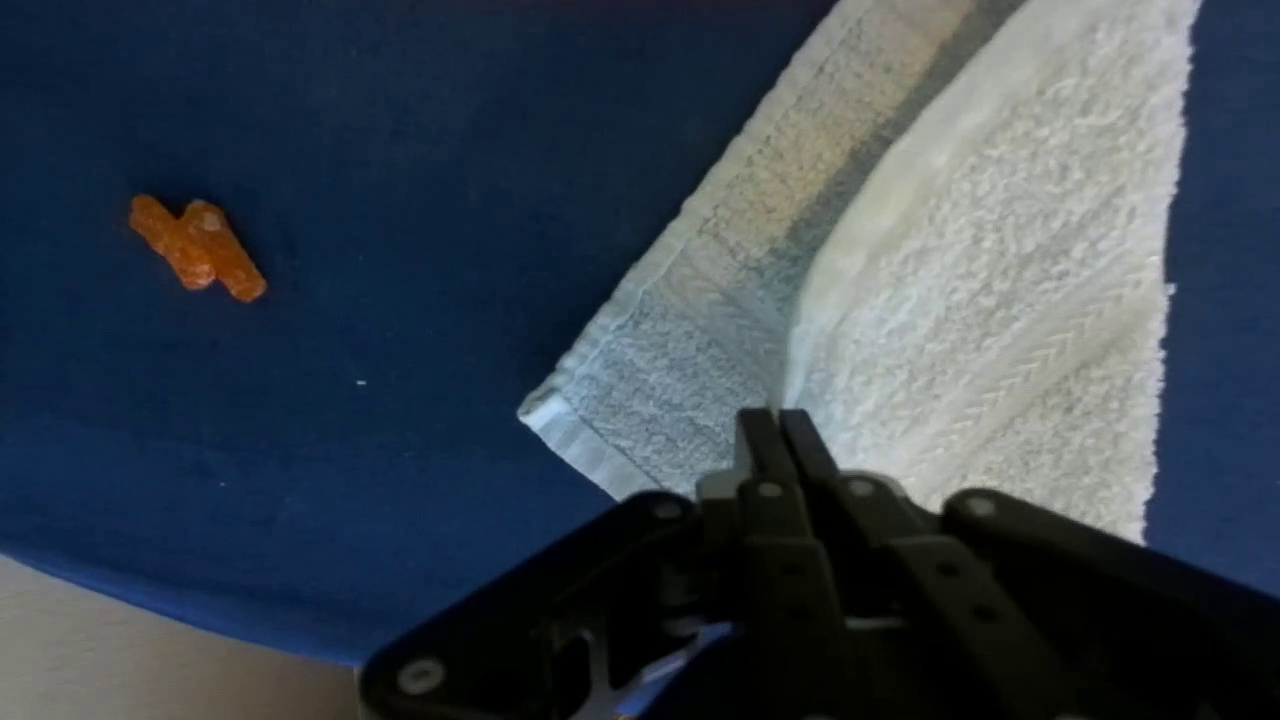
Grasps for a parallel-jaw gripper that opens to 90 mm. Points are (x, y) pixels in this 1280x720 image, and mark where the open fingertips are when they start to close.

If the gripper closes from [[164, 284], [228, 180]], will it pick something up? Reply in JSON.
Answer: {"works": true}

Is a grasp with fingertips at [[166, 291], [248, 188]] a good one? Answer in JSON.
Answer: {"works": true}

